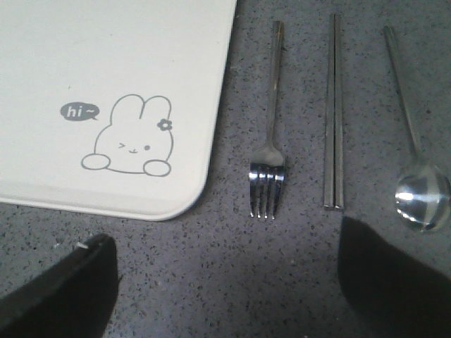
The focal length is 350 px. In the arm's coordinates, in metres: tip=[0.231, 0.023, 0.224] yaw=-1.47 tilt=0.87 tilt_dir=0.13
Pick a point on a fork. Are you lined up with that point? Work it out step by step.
Fork: pixel (266, 174)
Where the gripper would land if it went straight down: (239, 301)
Offset right in the picture ≈ 0.023 m
Offset up in the picture ≈ 0.084 m
Picture right, in the arm's axes = (cos(yaw), sin(yaw)) = (cos(-1.47), sin(-1.47)) = (0.101, -0.995)
Picture up, in the arm's axes = (-sin(yaw), cos(yaw)) = (0.995, 0.101)
Move = offset right · picture right + offset up · picture up = 0.023 · (0.101, -0.995) + 0.084 · (0.995, 0.101) = (0.086, -0.014) m
Goal = tip + move = (0.231, 0.023) + (0.086, -0.014) = (0.317, 0.009) m
Distance to move = √(0.086² + (-0.014)²) = 0.087 m
Lined up (within 0.02 m)? 0.087 ≥ 0.02, so no
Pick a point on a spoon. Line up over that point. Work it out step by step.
Spoon: pixel (423, 189)
Where the gripper would land if it went straight down: (239, 301)
Offset right in the picture ≈ 0.131 m
Offset up in the picture ≈ 0.069 m
Picture right, in the arm's axes = (cos(yaw), sin(yaw)) = (cos(-1.47), sin(-1.47)) = (0.101, -0.995)
Picture up, in the arm's axes = (-sin(yaw), cos(yaw)) = (0.995, 0.101)
Move = offset right · picture right + offset up · picture up = 0.131 · (0.101, -0.995) + 0.069 · (0.995, 0.101) = (0.082, -0.123) m
Goal = tip + move = (0.231, 0.023) + (0.082, -0.123) = (0.313, -0.100) m
Distance to move = √(0.082² + (-0.123)²) = 0.148 m
Lined up to begin with (within 0.02 m)? 0.148 ≥ 0.02, so no
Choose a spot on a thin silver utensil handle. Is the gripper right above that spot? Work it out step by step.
Thin silver utensil handle: pixel (277, 24)
Where the gripper would land if it went straight down: (239, 301)
Offset right in the picture ≈ 0.044 m
Offset up in the picture ≈ 0.232 m
Picture right, in the arm's axes = (cos(yaw), sin(yaw)) = (cos(-1.47), sin(-1.47)) = (0.101, -0.995)
Picture up, in the arm's axes = (-sin(yaw), cos(yaw)) = (0.995, 0.101)
Move = offset right · picture right + offset up · picture up = 0.044 · (0.101, -0.995) + 0.232 · (0.995, 0.101) = (0.235, -0.020) m
Goal = tip + move = (0.231, 0.023) + (0.235, -0.020) = (0.466, 0.003) m
Distance to move = √(0.235² + (-0.020)²) = 0.236 m
Lined up (within 0.02 m)? 0.236 ≥ 0.02, so no
